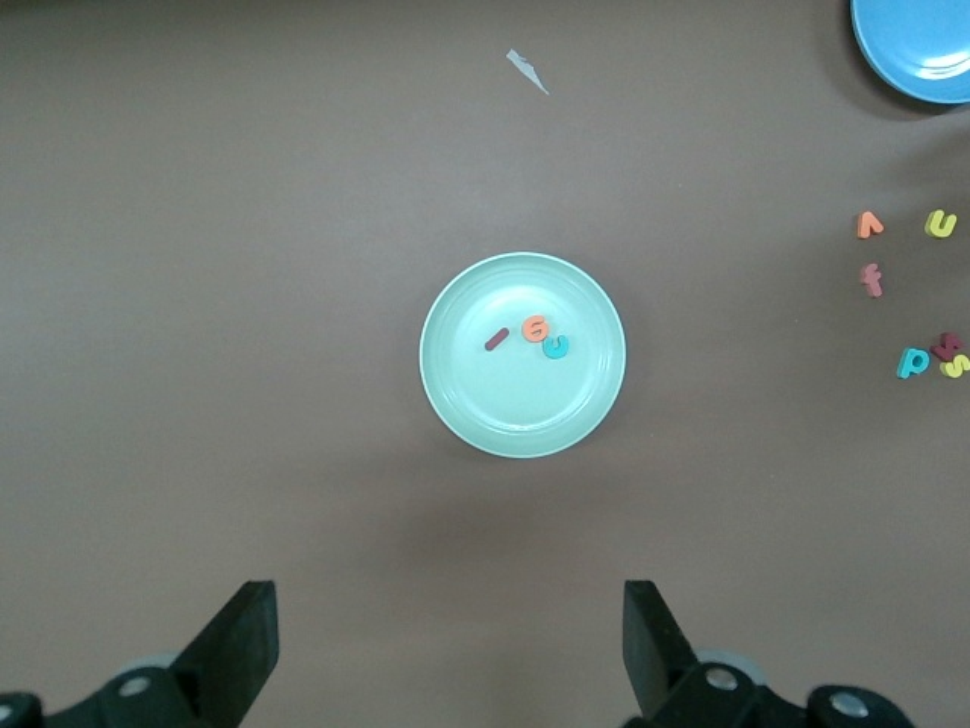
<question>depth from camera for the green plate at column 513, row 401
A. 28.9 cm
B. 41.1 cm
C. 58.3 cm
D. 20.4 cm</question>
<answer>C.</answer>
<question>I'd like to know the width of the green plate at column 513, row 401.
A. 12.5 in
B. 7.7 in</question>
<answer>B.</answer>
